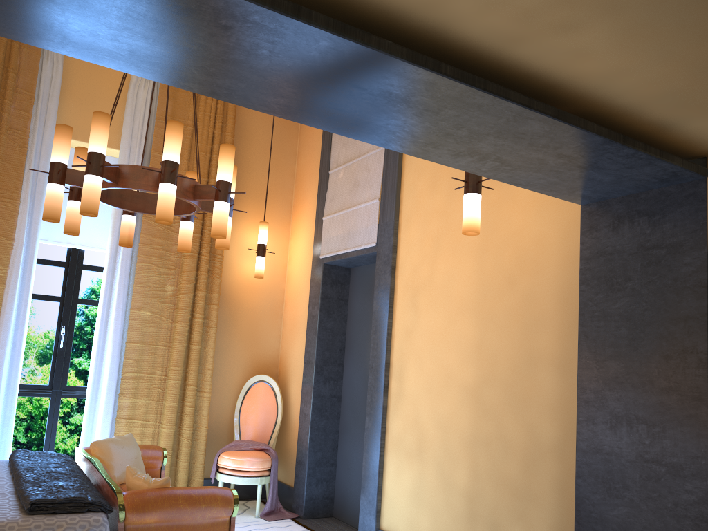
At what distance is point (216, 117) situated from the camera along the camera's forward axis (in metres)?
5.63

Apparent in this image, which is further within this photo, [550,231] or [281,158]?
[281,158]

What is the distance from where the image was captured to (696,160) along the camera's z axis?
2.40 m

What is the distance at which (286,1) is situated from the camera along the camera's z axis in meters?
1.45

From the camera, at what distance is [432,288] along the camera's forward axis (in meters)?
4.08

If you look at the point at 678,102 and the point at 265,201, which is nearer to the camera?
the point at 678,102

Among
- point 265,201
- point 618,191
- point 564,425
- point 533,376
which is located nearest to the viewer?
point 618,191

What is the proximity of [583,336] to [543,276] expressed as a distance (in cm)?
60

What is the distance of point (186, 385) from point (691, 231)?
417cm

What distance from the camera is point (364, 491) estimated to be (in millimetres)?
4378

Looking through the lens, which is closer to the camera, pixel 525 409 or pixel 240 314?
pixel 525 409

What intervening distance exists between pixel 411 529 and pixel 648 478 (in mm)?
1909

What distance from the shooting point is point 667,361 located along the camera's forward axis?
2.40 m

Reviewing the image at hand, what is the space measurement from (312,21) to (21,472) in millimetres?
2962

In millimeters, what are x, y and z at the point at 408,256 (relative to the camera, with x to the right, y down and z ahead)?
(390, -153, 4355)

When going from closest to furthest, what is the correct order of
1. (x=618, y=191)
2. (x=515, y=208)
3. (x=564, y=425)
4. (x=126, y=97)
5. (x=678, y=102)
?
1. (x=678, y=102)
2. (x=618, y=191)
3. (x=564, y=425)
4. (x=515, y=208)
5. (x=126, y=97)

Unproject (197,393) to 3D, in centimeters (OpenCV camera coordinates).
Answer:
(-137, 101, 538)

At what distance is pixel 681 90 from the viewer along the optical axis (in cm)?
187

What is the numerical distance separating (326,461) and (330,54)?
166 inches

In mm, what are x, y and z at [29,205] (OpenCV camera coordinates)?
(-2556, -578, 4827)

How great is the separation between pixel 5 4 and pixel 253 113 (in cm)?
465

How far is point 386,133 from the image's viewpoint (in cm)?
214

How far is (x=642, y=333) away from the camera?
8.20ft
